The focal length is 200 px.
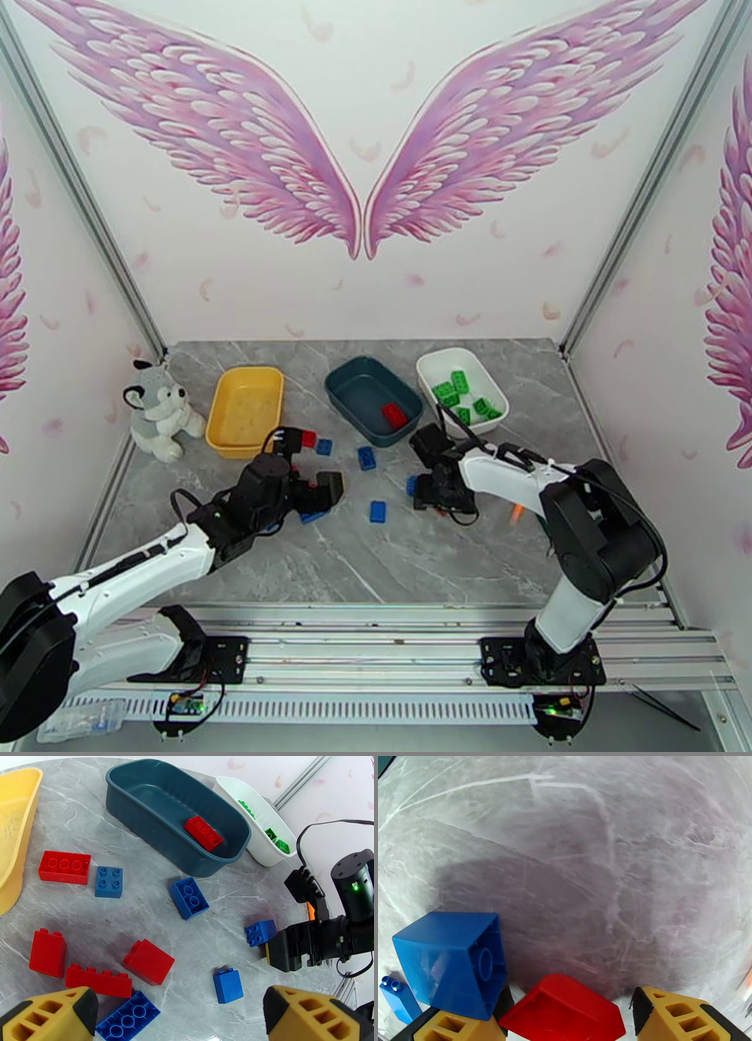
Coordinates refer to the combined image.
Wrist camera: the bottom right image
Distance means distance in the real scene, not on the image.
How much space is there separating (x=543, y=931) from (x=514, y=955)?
18 millimetres

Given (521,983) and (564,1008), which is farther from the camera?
(521,983)

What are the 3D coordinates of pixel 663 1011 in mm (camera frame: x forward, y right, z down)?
(64, 38, 45)

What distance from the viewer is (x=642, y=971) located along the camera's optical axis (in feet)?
0.292

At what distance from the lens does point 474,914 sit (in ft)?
0.252

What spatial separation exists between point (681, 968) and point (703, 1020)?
0.137 ft

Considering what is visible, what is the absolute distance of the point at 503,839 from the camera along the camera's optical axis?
0.071 metres

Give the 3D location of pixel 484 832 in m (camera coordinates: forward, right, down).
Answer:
(0.070, -0.034, -0.027)

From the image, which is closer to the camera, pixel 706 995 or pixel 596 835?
pixel 596 835

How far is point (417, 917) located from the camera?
0.079m

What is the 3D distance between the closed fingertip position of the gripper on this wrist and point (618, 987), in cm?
2.3

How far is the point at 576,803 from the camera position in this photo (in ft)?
0.224

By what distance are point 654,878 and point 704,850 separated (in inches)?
1.23

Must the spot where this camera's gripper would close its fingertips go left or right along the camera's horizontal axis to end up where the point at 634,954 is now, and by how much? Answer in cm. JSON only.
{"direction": "right", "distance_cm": 2.8}

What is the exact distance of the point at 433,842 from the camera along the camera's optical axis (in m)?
0.069

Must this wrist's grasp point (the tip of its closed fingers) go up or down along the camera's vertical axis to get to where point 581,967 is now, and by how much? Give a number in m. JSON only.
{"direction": "up", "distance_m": 0.018}

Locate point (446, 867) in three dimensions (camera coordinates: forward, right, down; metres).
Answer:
(0.073, -0.054, -0.014)

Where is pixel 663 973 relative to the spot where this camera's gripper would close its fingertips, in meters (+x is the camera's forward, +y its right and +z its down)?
(0.000, 0.047, -0.010)

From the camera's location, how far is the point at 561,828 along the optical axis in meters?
0.071

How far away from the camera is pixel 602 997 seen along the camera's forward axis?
3.32 inches

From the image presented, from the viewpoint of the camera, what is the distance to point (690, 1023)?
2.24 inches

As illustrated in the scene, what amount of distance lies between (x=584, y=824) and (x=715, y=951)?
10.2cm

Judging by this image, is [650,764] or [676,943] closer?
[650,764]

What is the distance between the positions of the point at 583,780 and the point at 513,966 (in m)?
0.086
